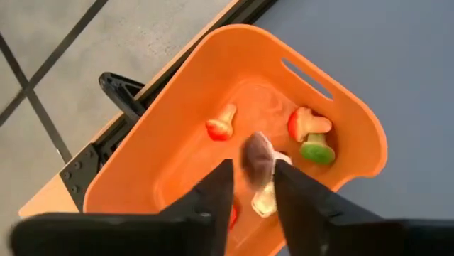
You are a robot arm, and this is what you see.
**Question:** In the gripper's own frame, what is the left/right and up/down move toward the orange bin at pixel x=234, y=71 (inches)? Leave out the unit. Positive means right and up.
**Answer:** (-0.2, 1.3)

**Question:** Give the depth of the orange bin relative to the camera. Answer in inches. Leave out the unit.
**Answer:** 8.3

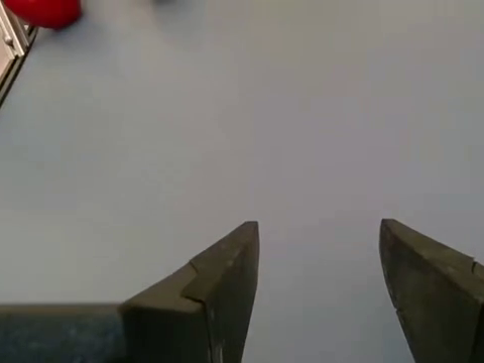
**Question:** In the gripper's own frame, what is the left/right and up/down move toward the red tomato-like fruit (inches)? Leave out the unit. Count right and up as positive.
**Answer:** (-10.3, 4.0)

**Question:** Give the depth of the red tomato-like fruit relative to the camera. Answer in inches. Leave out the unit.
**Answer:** 13.7

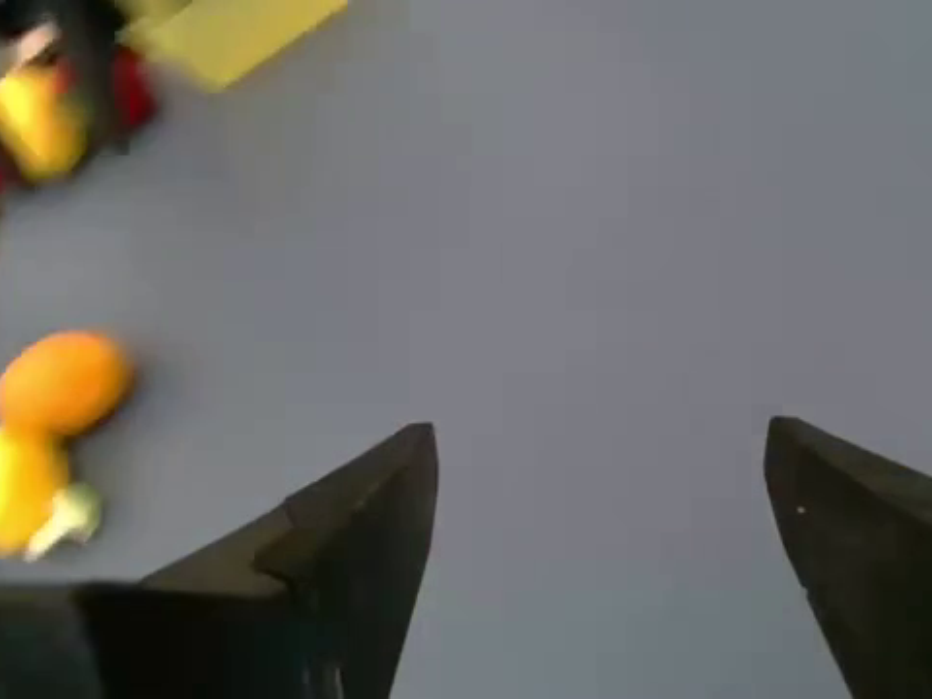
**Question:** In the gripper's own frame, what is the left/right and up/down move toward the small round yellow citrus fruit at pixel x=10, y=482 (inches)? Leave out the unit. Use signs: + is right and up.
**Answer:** (-12.0, -5.5)

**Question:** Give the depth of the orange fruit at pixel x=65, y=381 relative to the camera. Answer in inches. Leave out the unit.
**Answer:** 14.4

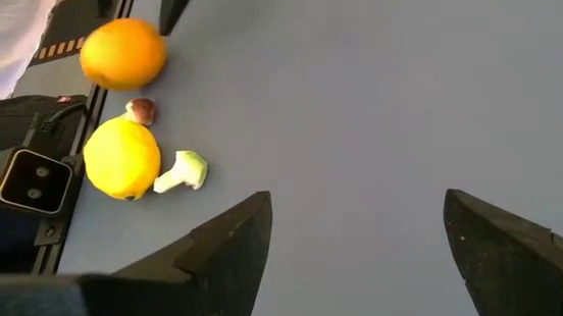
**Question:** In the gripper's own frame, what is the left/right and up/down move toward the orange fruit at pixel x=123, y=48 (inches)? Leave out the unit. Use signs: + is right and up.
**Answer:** (-7.2, 1.5)

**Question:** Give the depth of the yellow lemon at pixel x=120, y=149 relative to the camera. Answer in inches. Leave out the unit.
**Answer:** 9.4

